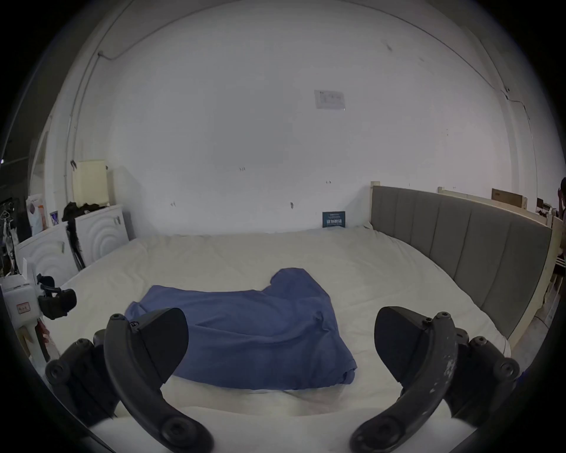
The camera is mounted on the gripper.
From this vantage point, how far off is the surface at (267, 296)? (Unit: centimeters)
About 49.3 cm

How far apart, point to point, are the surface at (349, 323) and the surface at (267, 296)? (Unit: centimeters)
About 25.6 cm

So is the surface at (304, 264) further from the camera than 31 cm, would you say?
Yes

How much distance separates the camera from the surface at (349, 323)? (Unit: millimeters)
About 365 mm

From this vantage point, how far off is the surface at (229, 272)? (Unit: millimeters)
About 654 mm

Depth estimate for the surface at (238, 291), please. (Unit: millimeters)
About 532 mm

